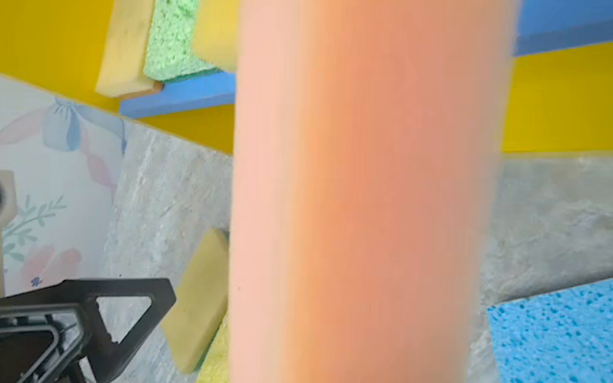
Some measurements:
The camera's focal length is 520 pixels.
Identify the one closer to the camera: the spot at (50, 251) or the spot at (203, 186).
spot at (203, 186)
How much extra distance from the camera does the spot at (44, 135) have compared with the spot at (0, 215) in centimeters? Number only.
40.3
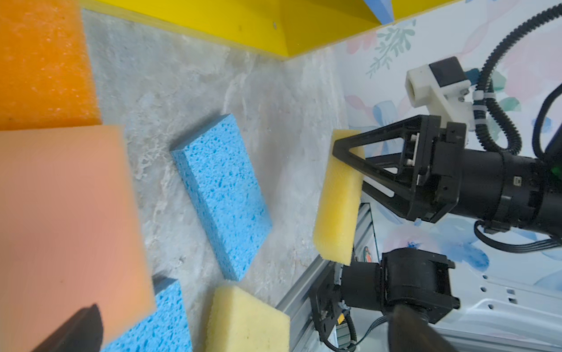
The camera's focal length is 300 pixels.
Identify the one closer to the camera: the spot at (95, 192) or the spot at (216, 26).
spot at (95, 192)
How much extra distance from the camera does the spot at (388, 79) have compared with the spot at (131, 71) in centimeters? Number only.
51.5
